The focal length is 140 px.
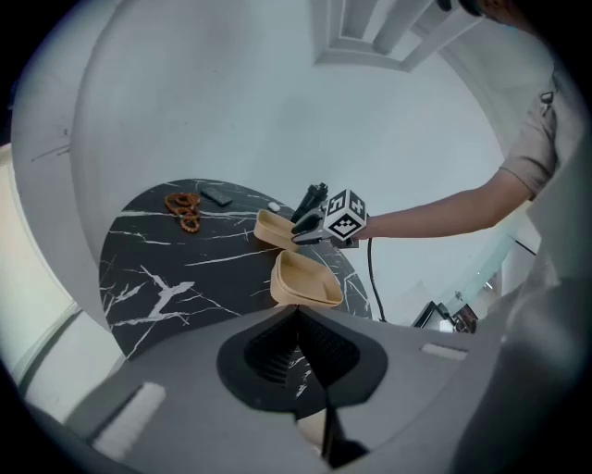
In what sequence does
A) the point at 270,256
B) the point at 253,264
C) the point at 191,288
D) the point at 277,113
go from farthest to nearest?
the point at 277,113, the point at 270,256, the point at 253,264, the point at 191,288

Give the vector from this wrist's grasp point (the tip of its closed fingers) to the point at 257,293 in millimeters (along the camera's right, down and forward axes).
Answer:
(-81, 59, 150)

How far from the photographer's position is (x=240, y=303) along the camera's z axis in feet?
0.731

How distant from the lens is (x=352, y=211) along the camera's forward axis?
0.247 meters

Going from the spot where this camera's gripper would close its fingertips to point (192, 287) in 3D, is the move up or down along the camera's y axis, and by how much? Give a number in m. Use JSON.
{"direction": "down", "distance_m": 0.032}

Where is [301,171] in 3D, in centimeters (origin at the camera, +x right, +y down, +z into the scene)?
(4.5, -43.8, 89.5)

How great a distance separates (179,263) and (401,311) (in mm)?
1972

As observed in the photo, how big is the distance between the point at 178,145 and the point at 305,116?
2.560 feet

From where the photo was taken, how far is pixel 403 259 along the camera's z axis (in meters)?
0.998

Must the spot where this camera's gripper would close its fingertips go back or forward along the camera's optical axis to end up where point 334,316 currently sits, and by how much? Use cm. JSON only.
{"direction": "back", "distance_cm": 2.5}

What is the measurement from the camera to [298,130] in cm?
77.9

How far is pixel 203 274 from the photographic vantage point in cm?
22.3

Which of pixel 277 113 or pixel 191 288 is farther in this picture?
pixel 277 113

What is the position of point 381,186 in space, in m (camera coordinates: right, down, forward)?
(0.594, -0.339, 0.832)

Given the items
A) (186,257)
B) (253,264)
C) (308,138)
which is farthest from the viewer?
(308,138)

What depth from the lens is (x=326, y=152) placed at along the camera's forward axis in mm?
812

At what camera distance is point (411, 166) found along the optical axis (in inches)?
28.51

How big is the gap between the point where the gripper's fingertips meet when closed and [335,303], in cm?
21.2

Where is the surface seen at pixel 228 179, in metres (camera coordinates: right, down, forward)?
(-0.345, -0.301, 0.667)

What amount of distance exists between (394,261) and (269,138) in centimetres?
132.5

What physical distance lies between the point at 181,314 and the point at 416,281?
1663 mm

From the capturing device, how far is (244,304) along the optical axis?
0.227 m

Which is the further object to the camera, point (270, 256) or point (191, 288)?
point (270, 256)

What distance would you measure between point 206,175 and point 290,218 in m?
0.425

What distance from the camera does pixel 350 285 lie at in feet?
1.547

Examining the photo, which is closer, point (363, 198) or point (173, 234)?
point (173, 234)

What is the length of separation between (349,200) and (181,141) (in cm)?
50.0
